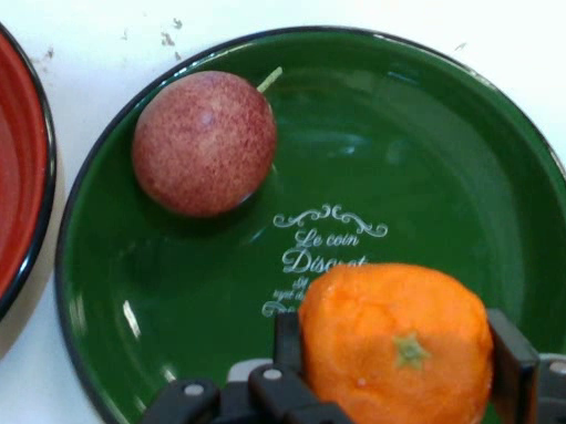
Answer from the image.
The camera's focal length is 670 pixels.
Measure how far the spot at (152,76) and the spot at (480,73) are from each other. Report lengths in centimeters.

16.7 centimeters.

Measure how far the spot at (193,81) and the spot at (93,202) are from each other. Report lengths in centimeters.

7.0 centimeters.

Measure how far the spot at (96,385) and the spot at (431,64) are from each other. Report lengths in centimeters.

20.4 centimeters.

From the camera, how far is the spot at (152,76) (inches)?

13.8 inches.

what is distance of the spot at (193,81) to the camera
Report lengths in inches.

11.1 inches.

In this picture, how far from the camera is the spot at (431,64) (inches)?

12.4 inches.

